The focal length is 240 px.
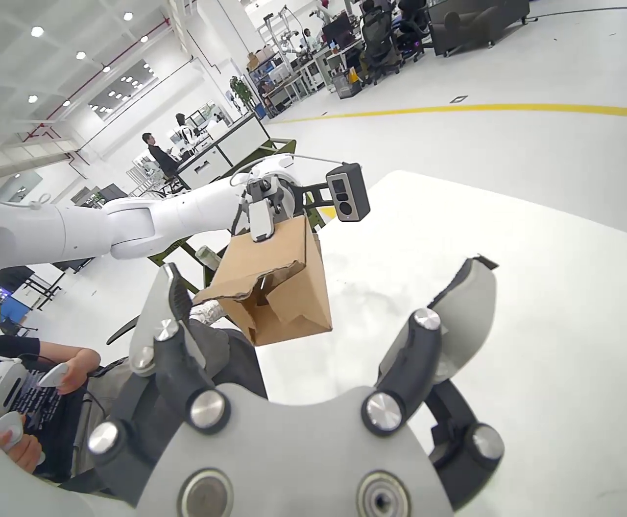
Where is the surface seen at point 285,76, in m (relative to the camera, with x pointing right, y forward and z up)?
(-0.369, 4.541, 3.333)

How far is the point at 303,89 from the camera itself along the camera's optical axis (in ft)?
15.45

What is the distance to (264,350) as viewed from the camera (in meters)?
0.51

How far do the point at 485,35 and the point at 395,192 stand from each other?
10.504ft

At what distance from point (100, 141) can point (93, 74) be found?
1278mm

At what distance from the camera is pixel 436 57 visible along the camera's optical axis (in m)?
3.00

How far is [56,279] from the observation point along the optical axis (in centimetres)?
330.4

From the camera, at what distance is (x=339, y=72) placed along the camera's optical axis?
11.582 feet

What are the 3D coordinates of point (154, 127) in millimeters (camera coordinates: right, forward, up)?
(-3122, 4750, 2441)

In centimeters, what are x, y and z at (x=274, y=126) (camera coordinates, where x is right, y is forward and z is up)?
(-61.1, 463.3, 236.0)

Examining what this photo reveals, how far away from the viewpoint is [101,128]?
4496mm

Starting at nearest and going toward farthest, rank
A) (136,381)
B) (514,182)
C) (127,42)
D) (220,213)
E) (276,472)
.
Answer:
(276,472) < (136,381) < (220,213) < (514,182) < (127,42)

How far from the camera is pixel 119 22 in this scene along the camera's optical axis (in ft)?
12.35

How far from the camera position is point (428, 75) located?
8.850 ft

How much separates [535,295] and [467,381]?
0.15 metres

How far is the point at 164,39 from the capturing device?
453.2 cm

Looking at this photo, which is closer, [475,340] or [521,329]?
[475,340]

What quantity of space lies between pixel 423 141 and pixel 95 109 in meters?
6.06

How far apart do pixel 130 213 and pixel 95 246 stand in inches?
3.04

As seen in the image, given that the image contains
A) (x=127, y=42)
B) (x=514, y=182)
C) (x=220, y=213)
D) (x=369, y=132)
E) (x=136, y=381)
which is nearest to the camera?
(x=136, y=381)

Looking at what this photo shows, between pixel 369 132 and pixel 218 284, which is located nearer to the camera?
pixel 218 284

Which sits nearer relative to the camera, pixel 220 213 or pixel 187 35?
pixel 220 213

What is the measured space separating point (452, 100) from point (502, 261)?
7.726 feet
